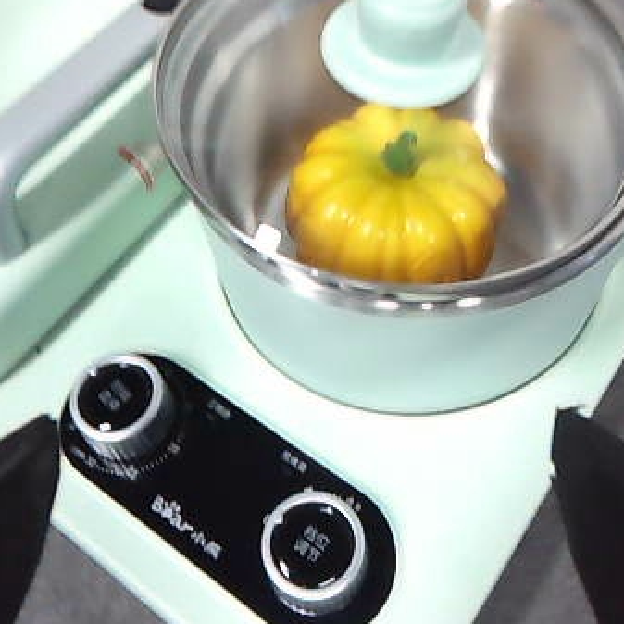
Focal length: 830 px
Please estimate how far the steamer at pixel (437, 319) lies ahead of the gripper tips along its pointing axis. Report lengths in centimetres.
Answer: I'd say 10.5 centimetres.
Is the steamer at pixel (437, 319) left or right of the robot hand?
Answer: From what I can see, right.
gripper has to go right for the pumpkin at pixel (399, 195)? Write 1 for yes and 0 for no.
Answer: 1
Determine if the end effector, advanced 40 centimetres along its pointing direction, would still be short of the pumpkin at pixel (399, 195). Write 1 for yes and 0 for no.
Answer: 0
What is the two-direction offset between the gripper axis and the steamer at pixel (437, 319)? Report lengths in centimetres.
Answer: Shift 3.7 centimetres to the right and 3.3 centimetres down.
